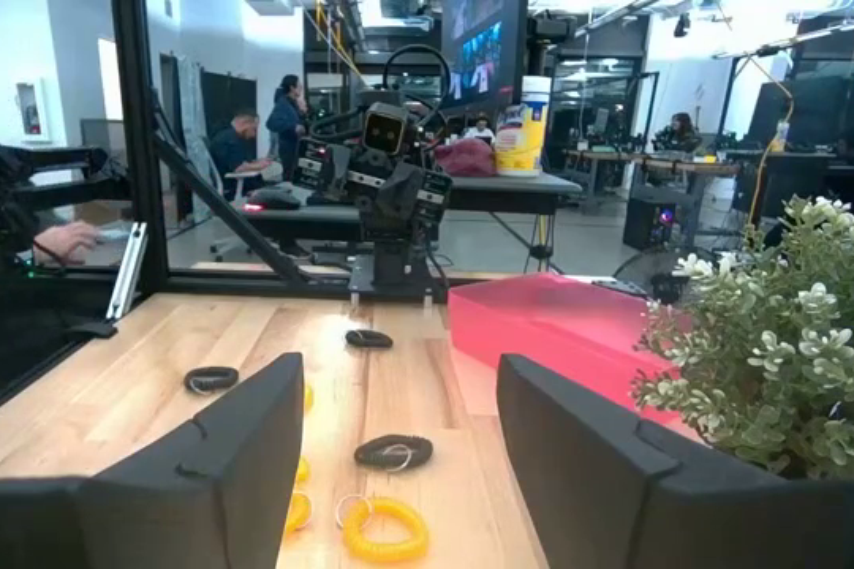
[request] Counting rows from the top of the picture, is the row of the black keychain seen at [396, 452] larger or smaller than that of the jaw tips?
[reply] Larger.
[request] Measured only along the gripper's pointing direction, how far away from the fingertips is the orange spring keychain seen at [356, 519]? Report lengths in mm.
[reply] 169mm.
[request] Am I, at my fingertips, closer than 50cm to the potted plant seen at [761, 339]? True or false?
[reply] True.
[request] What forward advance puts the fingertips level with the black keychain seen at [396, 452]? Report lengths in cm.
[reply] 24.0cm.
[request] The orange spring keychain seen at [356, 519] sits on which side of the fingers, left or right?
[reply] Left.
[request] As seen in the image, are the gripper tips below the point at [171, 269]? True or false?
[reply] True.
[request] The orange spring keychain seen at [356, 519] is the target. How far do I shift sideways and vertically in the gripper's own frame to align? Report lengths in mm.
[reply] Left: 11mm / down: 208mm.
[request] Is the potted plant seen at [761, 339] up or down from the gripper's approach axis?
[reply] Down.
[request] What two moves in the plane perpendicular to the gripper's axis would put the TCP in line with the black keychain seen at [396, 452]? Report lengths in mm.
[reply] Right: 20mm / down: 210mm.
